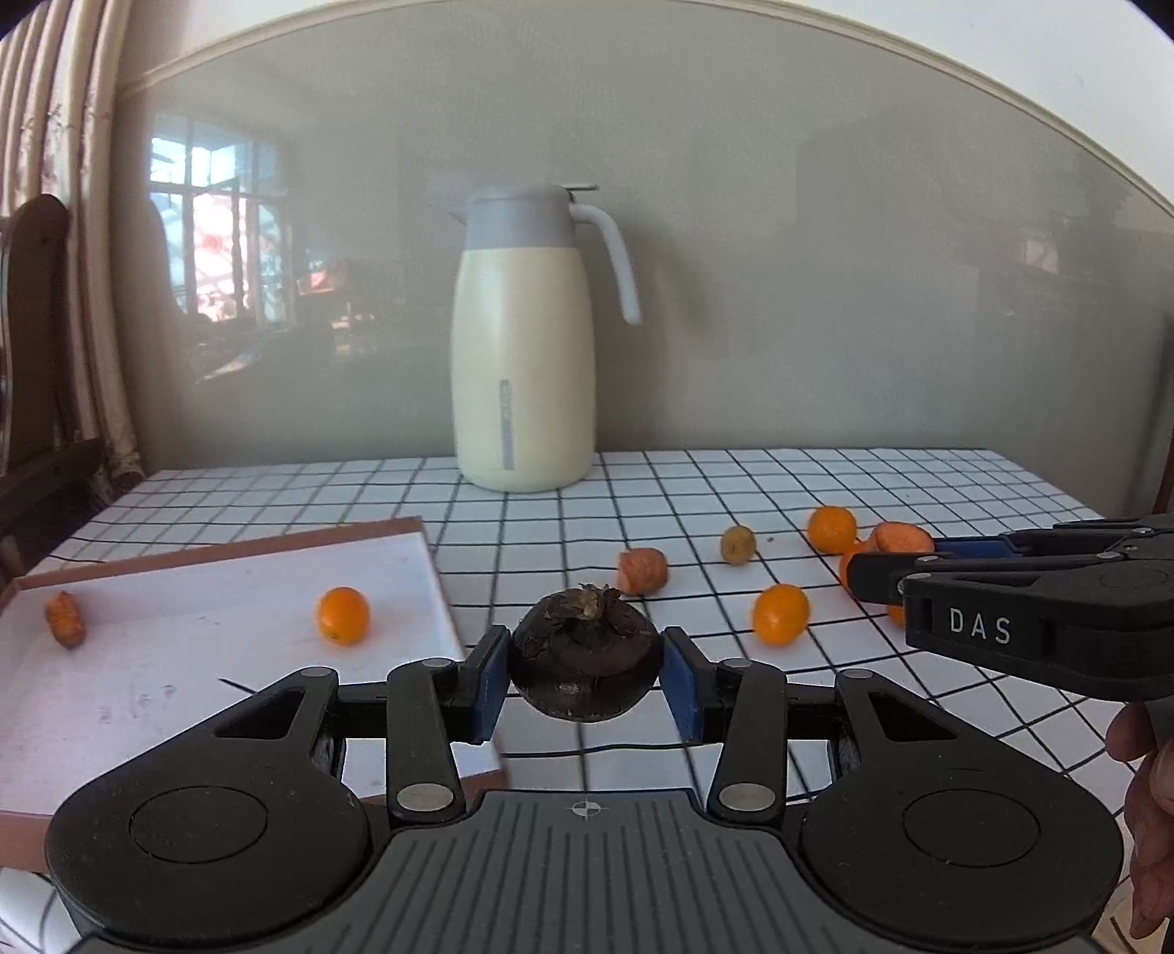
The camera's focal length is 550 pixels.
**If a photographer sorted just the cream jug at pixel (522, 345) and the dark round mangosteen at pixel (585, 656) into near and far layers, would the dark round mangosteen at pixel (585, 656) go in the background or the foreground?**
the foreground

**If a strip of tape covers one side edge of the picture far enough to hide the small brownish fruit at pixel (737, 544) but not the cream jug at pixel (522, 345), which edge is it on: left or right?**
right

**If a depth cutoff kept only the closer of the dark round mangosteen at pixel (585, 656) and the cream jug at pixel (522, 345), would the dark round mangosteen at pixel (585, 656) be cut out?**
no

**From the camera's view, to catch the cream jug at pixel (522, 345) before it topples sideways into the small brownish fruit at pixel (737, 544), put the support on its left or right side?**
right

